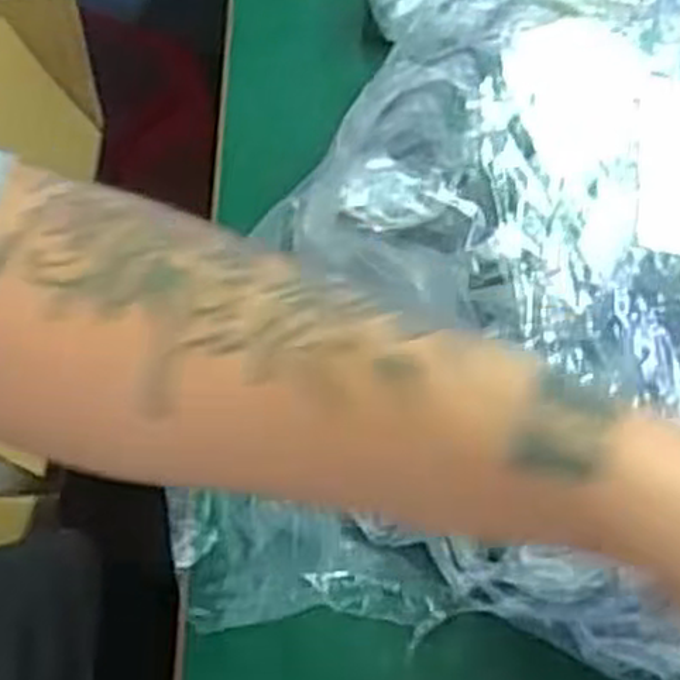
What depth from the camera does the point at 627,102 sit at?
0.387 m

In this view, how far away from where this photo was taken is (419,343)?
0.290m

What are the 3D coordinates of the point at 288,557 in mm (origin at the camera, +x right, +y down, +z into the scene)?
(-21, 86, 430)

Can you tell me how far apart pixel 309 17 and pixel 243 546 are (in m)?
0.331

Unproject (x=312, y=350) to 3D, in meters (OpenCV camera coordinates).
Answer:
(-0.008, 0.003, 0.295)

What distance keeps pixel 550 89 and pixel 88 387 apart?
8.07 inches

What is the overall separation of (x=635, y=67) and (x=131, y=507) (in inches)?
20.75

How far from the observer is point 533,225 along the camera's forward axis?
1.212 feet

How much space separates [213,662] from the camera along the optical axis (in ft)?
1.399

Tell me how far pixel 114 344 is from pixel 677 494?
6.21 inches

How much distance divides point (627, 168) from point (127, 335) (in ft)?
0.628

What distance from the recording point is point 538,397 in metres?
0.276

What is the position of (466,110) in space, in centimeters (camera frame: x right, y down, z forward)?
(4.7, -8.6, 38.3)

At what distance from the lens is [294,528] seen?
1.416 ft

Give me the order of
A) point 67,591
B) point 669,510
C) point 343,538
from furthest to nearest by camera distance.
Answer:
point 67,591
point 343,538
point 669,510

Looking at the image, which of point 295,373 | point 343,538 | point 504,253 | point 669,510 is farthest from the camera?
point 343,538

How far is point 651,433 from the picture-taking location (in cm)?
26.8

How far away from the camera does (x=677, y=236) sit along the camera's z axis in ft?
1.251

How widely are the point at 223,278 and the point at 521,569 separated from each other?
15.4cm

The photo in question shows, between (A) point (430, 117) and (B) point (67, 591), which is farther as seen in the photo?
(B) point (67, 591)

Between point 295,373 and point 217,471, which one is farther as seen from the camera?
point 217,471

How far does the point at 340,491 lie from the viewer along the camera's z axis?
0.313 meters
